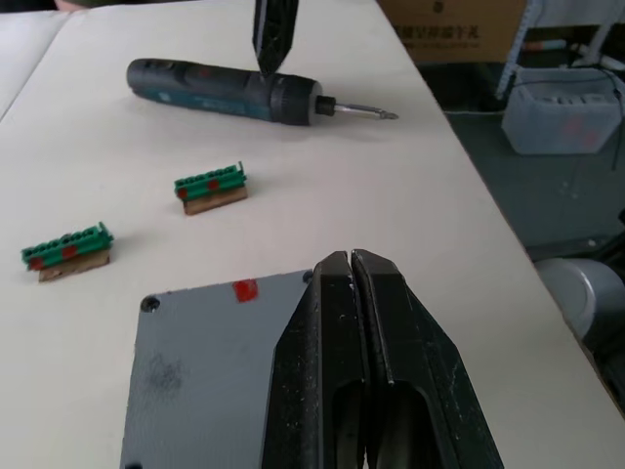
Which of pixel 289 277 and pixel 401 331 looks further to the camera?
pixel 289 277

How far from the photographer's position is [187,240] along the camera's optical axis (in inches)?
10.00

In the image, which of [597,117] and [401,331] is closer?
[401,331]

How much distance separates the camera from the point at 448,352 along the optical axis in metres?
0.065

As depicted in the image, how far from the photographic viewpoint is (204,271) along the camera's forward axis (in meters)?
0.238

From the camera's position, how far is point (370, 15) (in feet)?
1.527

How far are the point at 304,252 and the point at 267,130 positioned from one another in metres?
0.133

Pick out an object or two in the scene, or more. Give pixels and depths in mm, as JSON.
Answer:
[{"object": "lid", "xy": [210, 376], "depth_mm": 139}]

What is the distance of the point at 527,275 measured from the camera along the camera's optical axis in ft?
0.741

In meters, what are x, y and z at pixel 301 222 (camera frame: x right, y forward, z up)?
(-0.009, 0.259, 0.007)

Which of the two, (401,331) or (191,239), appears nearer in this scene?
(401,331)

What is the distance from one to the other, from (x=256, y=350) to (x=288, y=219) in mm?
129

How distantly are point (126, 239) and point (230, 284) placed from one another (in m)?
0.130

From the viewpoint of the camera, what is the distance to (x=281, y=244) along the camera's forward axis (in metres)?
0.249

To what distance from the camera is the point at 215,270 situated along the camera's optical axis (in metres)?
0.238

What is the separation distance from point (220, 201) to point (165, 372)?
14.9 cm

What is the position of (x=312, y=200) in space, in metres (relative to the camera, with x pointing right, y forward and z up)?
(-0.002, 0.272, 0.023)

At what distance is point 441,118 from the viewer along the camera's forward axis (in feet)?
1.072
